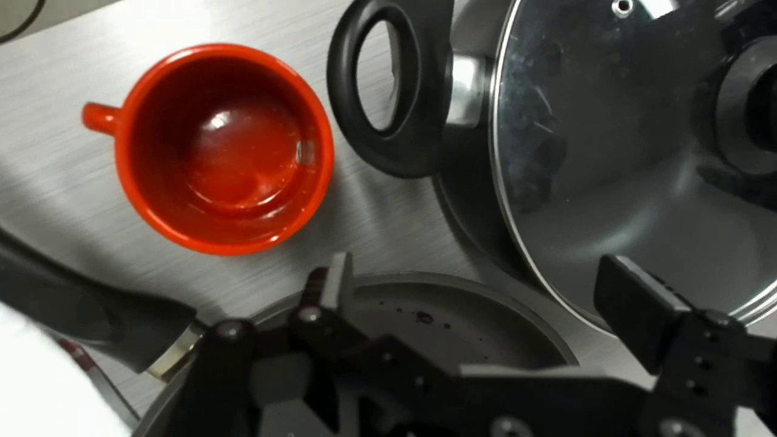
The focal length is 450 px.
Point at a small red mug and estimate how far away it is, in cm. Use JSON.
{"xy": [224, 149], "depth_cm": 26.6}
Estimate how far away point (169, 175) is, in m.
0.24
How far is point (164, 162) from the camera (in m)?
0.23
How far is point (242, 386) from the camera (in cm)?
8.9
